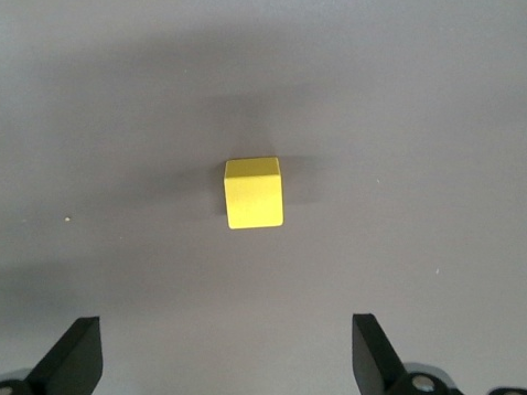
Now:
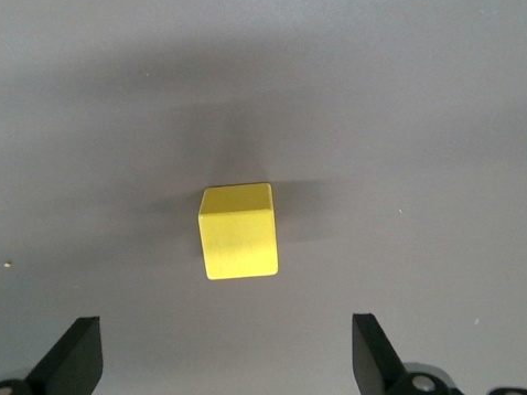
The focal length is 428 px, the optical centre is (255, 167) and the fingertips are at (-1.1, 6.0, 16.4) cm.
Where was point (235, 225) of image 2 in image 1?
[251, 187]
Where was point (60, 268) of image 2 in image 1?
[109, 222]
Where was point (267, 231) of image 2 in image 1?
[275, 192]
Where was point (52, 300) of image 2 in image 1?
[102, 248]
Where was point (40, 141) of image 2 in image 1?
[95, 115]
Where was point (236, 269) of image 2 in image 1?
[251, 221]
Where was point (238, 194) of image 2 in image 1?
[253, 164]
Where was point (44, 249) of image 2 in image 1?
[97, 206]
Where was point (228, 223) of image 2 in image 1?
[246, 185]
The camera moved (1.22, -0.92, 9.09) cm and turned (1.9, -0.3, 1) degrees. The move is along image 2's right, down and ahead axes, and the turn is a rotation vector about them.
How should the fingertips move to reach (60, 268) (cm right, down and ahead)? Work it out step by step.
Match in image 1: (109, 222)
Lens distortion: small
Corrected for the turn = (109, 222) rotated by (-1.9, 0.3, -1) degrees = (112, 239)
Disparity in x = 112 - 60 = 52 px
Pixels from centre = 112 - 255 = -143 px
Depth = (focal length · move right - pixels from centre · move ahead) / disparity = (428 · 1.22 - (-143) · 9.09) / 52 = (522.16 - (-1299.87)) / 52 = 1822.03 / 52 = 35.0 cm
Right of the camera ≈ -16.1 cm
Down from the camera ≈ 8.4 cm
Offset = (right, down, depth) - fingertips = (-16.1, 8.4, 35.0) - (-1.1, 6.0, 16.4) = (-15.0, 2.4, 18.6) cm
Between the fingers? no
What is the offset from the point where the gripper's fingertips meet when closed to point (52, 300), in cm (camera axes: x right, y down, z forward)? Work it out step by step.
Match in image 1: (102, 248)
Lens distortion: small
Corrected for the turn = (102, 248) rotated by (-1.9, 0.3, -1) degrees = (105, 265)
Disparity in x = 105 - 52 = 53 px
Pixels from centre = 105 - 255 = -150 px
Depth = (focal length · move right - pixels from centre · move ahead) / disparity = (428 · 1.22 - (-150) · 9.09) / 53 = (522.16 - (-1363.5)) / 53 = 1885.66 / 53 = 35.6 cm
Right of the camera ≈ -17.0 cm
Down from the camera ≈ 11.2 cm
Offset = (right, down, depth) - fingertips = (-17.0, 11.2, 35.6) - (-1.1, 6.0, 16.4) = (-15.9, 5.2, 19.2) cm
Between the fingers? no
